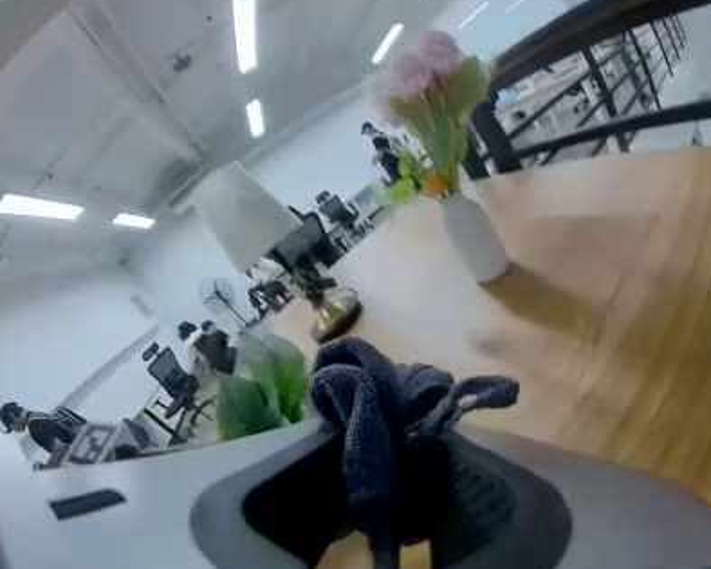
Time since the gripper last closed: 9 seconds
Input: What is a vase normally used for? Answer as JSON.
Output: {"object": "vase", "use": "holding flowers"}
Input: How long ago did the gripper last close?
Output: The gripper last closed 9 seconds ago.
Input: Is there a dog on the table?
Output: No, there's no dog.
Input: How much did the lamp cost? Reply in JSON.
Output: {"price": null, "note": "can't tell from the photo"}
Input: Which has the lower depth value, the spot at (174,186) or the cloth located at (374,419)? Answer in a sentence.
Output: Between the spot at (174,186) and the cloth located at (374,419), the one more in the foreground is the cloth located at (374,419).
